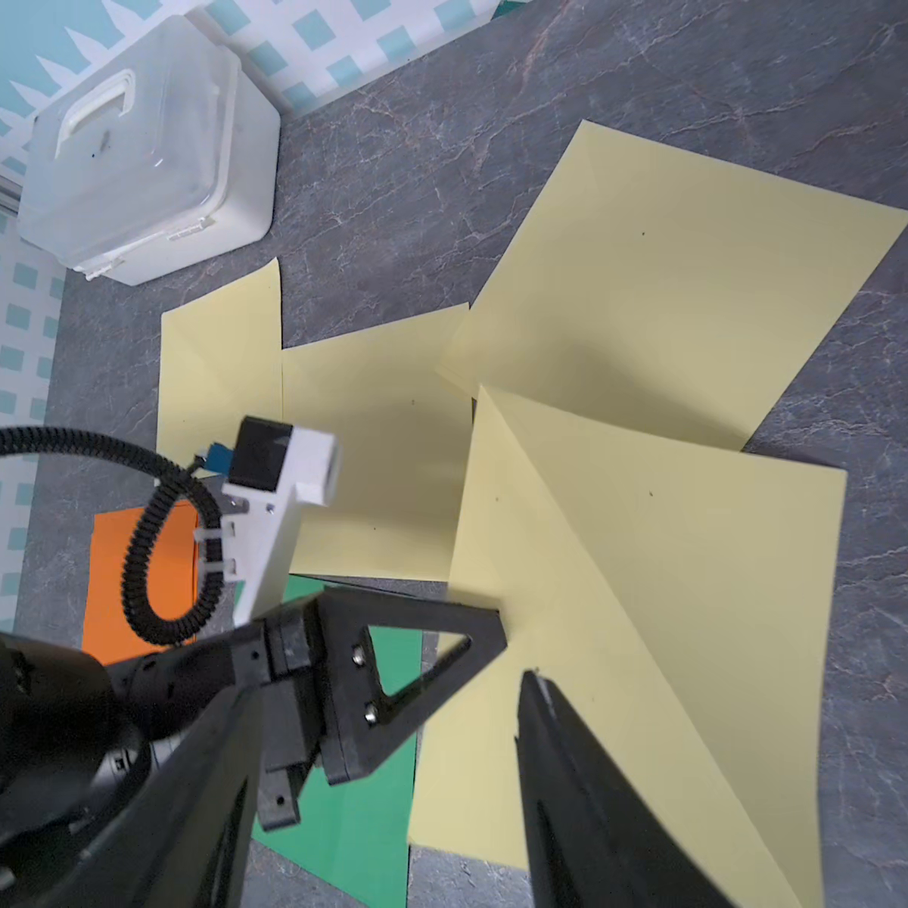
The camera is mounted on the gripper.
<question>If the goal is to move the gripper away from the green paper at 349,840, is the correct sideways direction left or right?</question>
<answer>right</answer>
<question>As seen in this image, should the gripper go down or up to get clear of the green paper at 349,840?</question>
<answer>up</answer>
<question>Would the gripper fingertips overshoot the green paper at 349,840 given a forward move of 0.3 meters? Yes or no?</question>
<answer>yes</answer>
